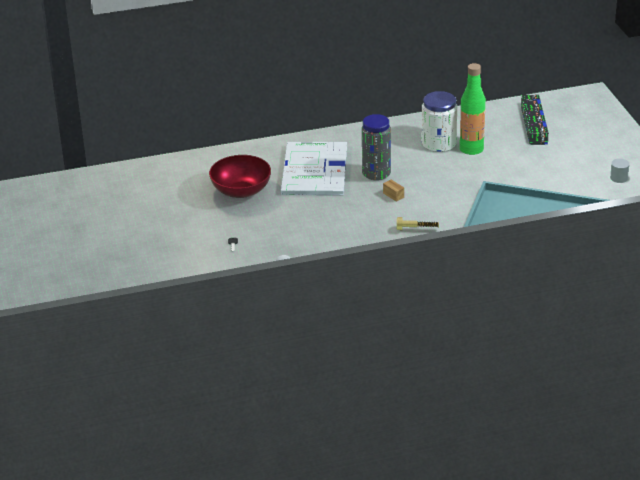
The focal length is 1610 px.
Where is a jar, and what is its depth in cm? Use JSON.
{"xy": [376, 147], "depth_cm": 381.5}
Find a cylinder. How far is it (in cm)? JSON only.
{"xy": [619, 170], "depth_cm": 381.9}
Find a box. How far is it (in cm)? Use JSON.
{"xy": [534, 120], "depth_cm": 401.4}
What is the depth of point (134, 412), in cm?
315.7
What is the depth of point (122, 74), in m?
6.08
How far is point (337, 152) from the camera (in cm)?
395.8
